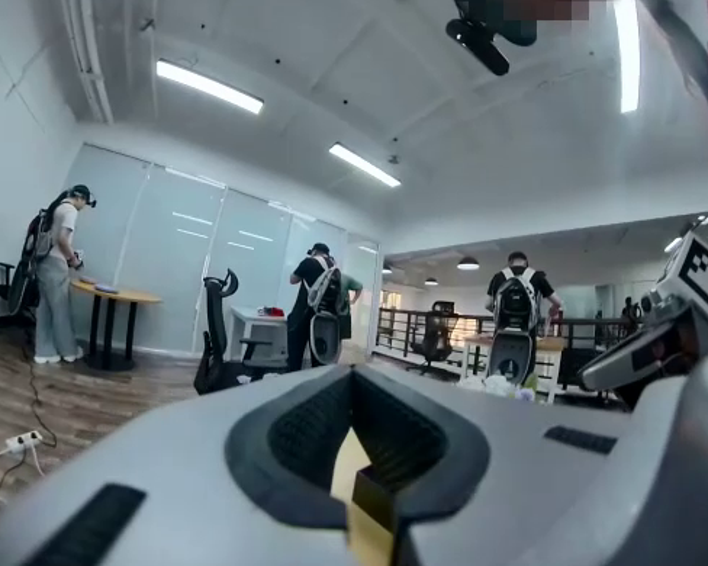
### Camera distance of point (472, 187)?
about 3.194 metres

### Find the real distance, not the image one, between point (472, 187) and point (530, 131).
about 1.296 metres

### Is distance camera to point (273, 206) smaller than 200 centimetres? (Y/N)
N

